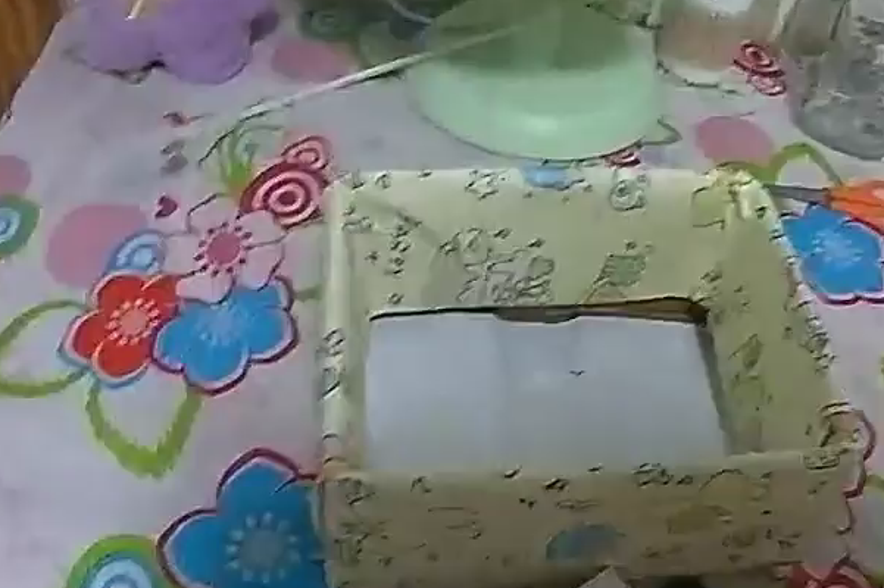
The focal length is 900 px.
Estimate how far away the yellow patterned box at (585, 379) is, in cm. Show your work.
Actual size ≈ 17.4 cm
Edge pixels: (579, 169), (592, 572)
Size in pixels = √((592 - 579)² + (572 - 169)²) = 403 px
Depth = focal length × actual size / size in pixels = 900 × 17.4 / 403 = 38.9 cm
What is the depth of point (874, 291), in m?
0.509
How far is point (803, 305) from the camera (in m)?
0.359
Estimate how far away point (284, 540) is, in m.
0.376
